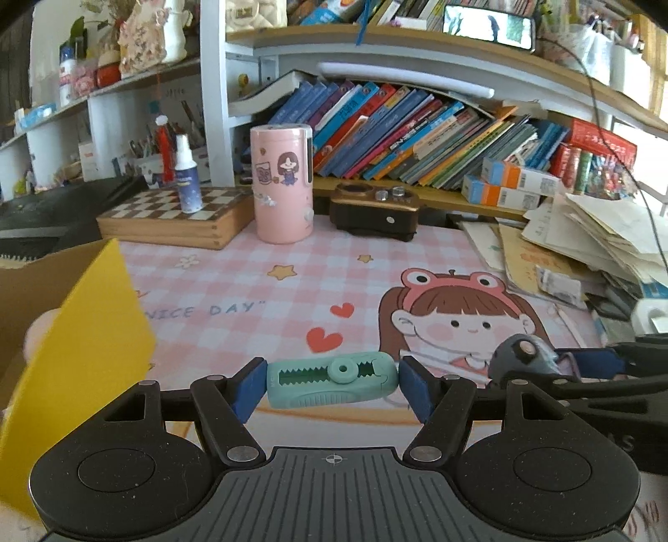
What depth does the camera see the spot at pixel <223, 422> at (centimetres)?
7.0
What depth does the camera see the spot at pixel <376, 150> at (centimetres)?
52.6
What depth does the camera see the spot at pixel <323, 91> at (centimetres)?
48.1
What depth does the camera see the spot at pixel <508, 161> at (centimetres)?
48.3
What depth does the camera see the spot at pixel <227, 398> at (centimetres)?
9.7
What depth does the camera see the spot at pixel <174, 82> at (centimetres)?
65.4
